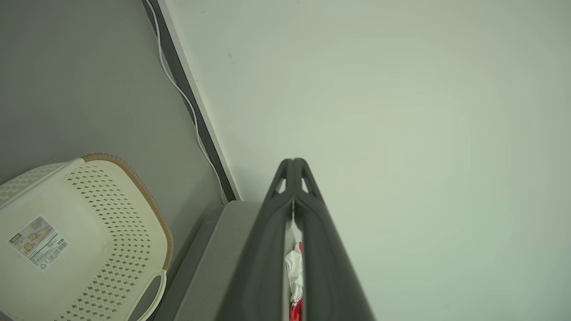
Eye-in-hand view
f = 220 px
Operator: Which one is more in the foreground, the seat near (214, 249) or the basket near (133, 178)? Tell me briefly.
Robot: Going with the basket.
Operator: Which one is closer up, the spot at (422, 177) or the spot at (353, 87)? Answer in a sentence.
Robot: The spot at (353, 87) is nearer.
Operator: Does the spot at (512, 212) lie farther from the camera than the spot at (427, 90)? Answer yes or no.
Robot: yes
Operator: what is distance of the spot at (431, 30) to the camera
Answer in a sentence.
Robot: The depth is 0.437 metres.
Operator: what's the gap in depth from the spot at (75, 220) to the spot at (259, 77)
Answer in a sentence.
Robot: The spot at (259, 77) is 0.208 metres farther back.
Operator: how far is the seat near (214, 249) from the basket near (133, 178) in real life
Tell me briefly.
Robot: approx 0.332 metres
